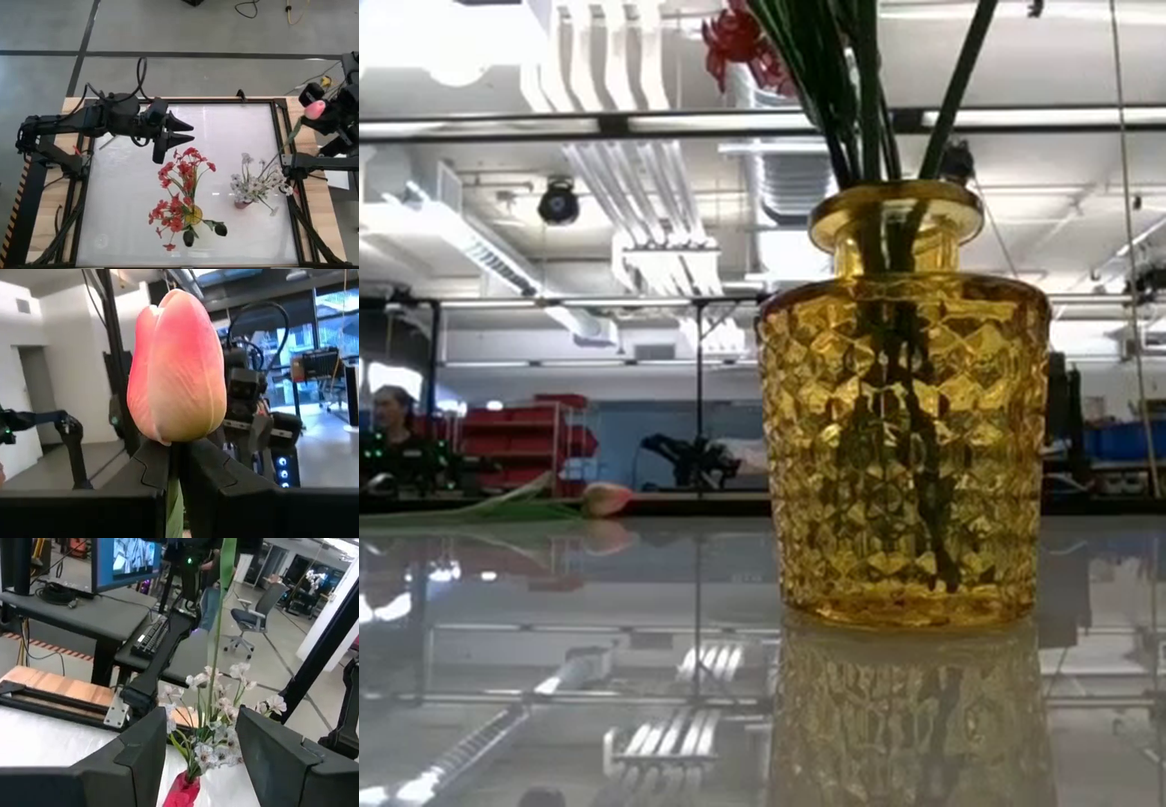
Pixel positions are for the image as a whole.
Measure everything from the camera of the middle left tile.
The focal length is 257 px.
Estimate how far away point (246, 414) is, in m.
0.386
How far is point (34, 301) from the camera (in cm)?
442.7
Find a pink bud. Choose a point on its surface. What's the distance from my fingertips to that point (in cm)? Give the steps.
Where the fingertips would meet: at (179, 438), depth: about 10.9 cm
Pink bud: at (177, 365), depth: about 7.9 cm
Ahead = object depth - fingertip depth = 7.9 - 10.9 = -3.0 cm
Right of the fingertips: about -0.4 cm
Down from the fingertips: about -2.8 cm
Straight-line distance = sqrt(ahead^2 + right^2 + down^2) = sqrt((-3.0)^2 + (-0.4)^2 + (-2.8)^2) = 4.1 cm
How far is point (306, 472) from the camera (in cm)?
252.0
